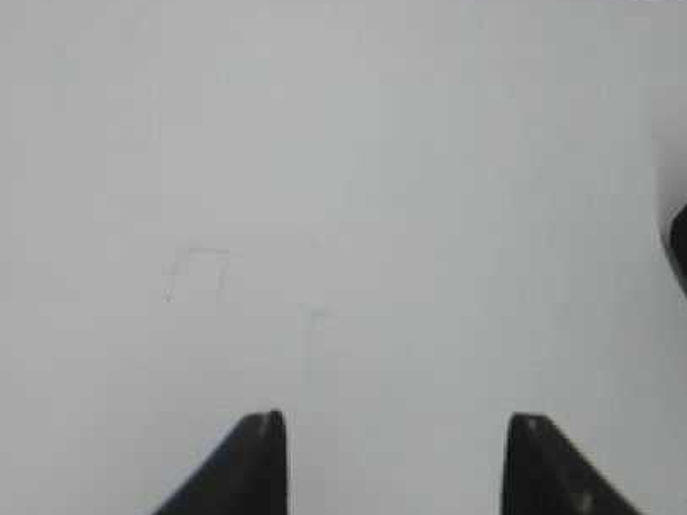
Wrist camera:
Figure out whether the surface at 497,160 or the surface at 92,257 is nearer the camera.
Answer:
the surface at 92,257
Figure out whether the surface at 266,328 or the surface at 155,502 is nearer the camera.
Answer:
the surface at 155,502
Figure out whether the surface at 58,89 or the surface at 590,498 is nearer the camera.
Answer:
the surface at 590,498
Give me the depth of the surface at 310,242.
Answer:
49 cm
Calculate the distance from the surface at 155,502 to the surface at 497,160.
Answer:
31 cm
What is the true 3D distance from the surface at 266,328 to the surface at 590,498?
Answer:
36 cm
